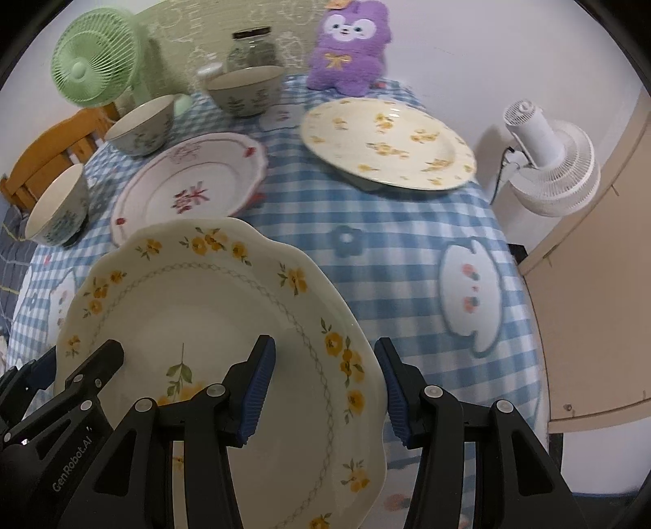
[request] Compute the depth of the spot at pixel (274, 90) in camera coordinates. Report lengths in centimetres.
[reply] Approximately 27.1 cm.
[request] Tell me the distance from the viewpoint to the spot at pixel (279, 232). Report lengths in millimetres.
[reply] 206 mm, roughly.
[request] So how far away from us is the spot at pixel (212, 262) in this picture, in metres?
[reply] Somewhere near 0.130 m.
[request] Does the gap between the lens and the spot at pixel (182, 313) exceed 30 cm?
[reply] nope
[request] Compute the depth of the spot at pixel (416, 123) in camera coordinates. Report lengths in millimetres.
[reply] I'd say 276 mm.
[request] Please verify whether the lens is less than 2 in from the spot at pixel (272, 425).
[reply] nope
